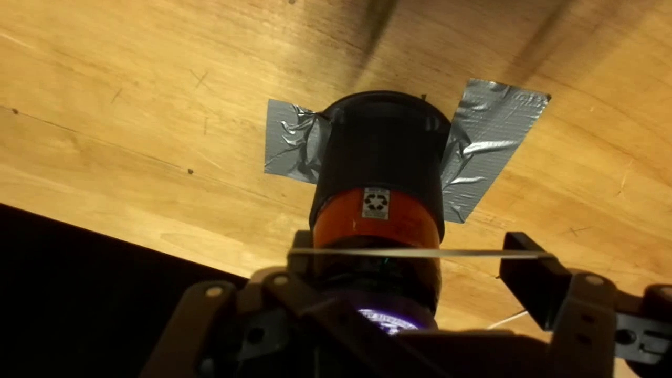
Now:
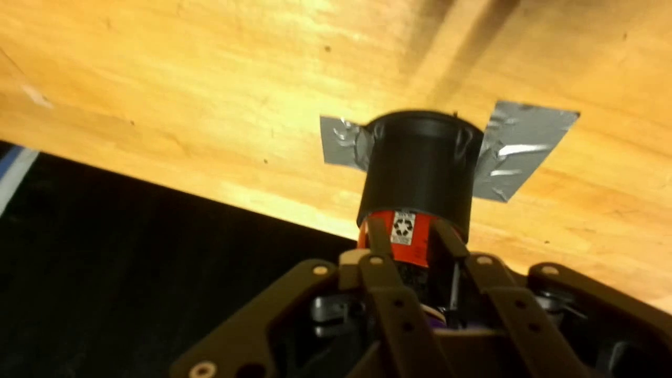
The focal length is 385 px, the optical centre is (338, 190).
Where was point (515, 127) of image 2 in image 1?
[484, 114]
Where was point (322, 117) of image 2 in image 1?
[271, 102]
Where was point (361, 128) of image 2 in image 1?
[316, 116]
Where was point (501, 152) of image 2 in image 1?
[466, 150]
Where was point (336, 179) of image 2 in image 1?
[274, 197]
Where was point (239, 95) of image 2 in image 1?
[172, 66]
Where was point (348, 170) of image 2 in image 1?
[292, 182]
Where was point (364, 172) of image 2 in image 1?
[312, 181]
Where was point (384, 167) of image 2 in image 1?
[347, 149]
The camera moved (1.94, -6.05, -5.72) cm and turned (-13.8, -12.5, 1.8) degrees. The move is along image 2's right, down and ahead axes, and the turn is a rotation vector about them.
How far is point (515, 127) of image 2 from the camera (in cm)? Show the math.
Match in image 1: (484, 114)
Lens distortion: small
Corrected for the turn = (484, 114) rotated by (13.8, 12.5, -1.8) degrees = (606, -14)
Disparity in y = -14 − 127 = -141 px
Pixels from centre = -14 − 190 = -204 px
Depth = (focal length × move down − pixels from centre × move ahead) ÷ disparity = (385 × (-6.05) − (-204) × (-5.72)) ÷ (-141) = (-2329.25 − 1166.88) ÷ (-141) = -3496.13 ÷ (-141) = 24.8 cm
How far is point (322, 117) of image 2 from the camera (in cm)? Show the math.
Match in image 1: (271, 102)
Lens distortion: small
Corrected for the turn = (271, 102) rotated by (13.8, 12.5, -1.8) degrees = (349, 0)
Disparity in y = 0 − 117 = -117 px
Pixels from centre = 0 − 190 = -190 px
Depth = (focal length × move down − pixels from centre × move ahead) ÷ disparity = (385 × (-6.05) − (-190) × (-5.72)) ÷ (-117) = (-2329.25 − 1086.8) ÷ (-117) = -3416.05 ÷ (-117) = 29.2 cm
